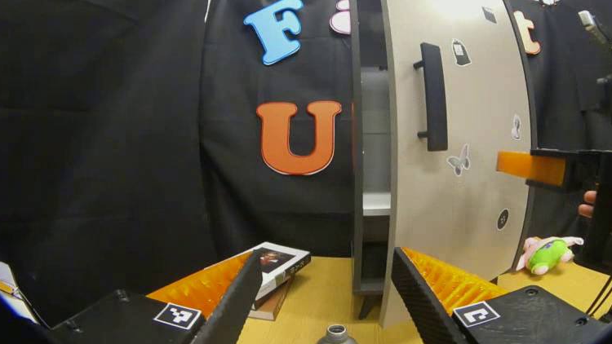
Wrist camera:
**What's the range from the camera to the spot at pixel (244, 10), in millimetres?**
956

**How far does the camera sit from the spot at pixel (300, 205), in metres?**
0.960

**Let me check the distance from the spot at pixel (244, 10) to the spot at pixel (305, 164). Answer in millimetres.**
848

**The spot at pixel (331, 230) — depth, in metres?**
0.947

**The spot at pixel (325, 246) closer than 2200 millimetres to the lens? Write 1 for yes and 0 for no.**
1

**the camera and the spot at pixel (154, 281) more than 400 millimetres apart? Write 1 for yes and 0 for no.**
1

